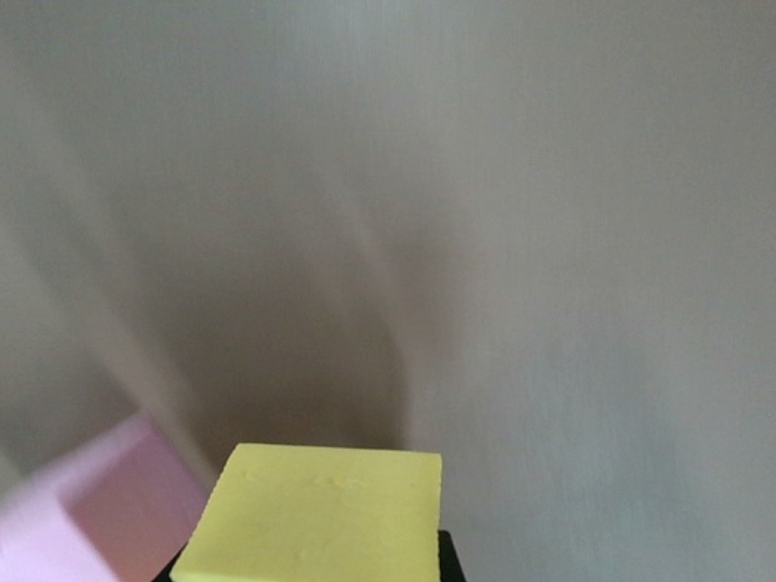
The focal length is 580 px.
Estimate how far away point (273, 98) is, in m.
0.18
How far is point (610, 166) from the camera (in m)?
0.17
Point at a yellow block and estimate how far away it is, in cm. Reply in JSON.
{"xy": [307, 573], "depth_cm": 12.3}
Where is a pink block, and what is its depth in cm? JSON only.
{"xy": [95, 522], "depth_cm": 17.2}
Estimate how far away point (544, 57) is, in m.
0.16
